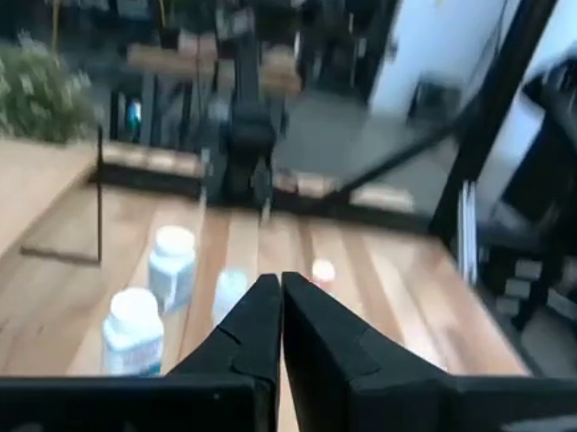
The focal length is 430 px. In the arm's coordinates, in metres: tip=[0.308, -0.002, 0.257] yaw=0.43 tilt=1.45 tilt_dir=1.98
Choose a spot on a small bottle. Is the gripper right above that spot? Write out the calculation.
Small bottle: pixel (133, 326)
Where the gripper would land: below the image
Error right in the image ≈ -0.068 m
Error up in the image ≈ 0.187 m
Image right, in the arm's axes = (cos(yaw), sin(yaw)) = (cos(0.43), sin(0.43)) = (0.909, 0.417)
Image up, in the arm's axes = (-sin(yaw), cos(yaw)) = (-0.417, 0.909)
Move = error right * image right + error up * image up = -0.068 * (0.909, 0.417) + 0.187 * (-0.417, 0.909) = (-0.140, 0.142) m
Goal = tip + move = (0.308, -0.002) + (-0.140, 0.142) = (0.168, 0.140) m
Distance to move = sqrt((-0.140)^2 + 0.142^2) = 0.199 m
Lined up (within 0.02 m)? 0.199 >= 0.02, so no
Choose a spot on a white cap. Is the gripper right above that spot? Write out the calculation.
White cap: pixel (174, 237)
Where the gripper would land: below the image
Error right in the image ≈ -0.053 m
Error up in the image ≈ 0.321 m
Image right, in the arm's axes = (cos(yaw), sin(yaw)) = (cos(0.43), sin(0.43)) = (0.909, 0.417)
Image up, in the arm's axes = (-sin(yaw), cos(yaw)) = (-0.417, 0.909)
Move = error right * image right + error up * image up = -0.053 * (0.909, 0.417) + 0.321 * (-0.417, 0.909) = (-0.182, 0.270) m
Goal = tip + move = (0.308, -0.002) + (-0.182, 0.270) = (0.126, 0.268) m
Distance to move = sqrt((-0.182)^2 + 0.270^2) = 0.326 m
Lined up (within 0.02 m)? 0.326 >= 0.02, so no
